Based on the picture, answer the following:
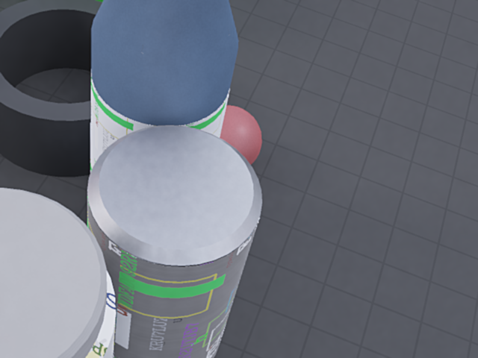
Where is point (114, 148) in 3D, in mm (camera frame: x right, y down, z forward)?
(-47, -12, 283)

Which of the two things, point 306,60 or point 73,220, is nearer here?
point 73,220

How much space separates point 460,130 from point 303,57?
0.117 metres

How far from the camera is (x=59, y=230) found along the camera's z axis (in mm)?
234

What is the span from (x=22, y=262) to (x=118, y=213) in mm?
48

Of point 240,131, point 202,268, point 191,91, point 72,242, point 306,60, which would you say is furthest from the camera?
point 306,60

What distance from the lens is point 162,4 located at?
0.879 feet

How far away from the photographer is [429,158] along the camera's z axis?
0.476 meters

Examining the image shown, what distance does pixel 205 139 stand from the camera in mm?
294

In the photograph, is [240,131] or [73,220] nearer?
[73,220]

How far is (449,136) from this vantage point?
491mm

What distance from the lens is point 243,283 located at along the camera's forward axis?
0.397m

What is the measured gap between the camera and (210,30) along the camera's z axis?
28.1cm

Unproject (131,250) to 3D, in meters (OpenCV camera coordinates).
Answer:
(-0.038, 0.025, 0.261)

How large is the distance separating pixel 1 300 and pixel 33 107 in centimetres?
18.8

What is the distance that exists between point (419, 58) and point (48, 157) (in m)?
0.278

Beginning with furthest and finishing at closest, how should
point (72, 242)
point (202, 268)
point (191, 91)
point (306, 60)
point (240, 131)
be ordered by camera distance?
point (306, 60) → point (240, 131) → point (191, 91) → point (202, 268) → point (72, 242)

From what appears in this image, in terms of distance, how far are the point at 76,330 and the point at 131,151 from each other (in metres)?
0.088

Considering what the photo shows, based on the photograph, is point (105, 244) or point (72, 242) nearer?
point (72, 242)

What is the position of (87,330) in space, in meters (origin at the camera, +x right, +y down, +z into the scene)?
(-0.044, 0.044, 0.216)

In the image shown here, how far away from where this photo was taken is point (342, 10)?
55.6 centimetres

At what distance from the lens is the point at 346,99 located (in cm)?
49.7

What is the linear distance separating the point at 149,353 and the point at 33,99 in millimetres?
154
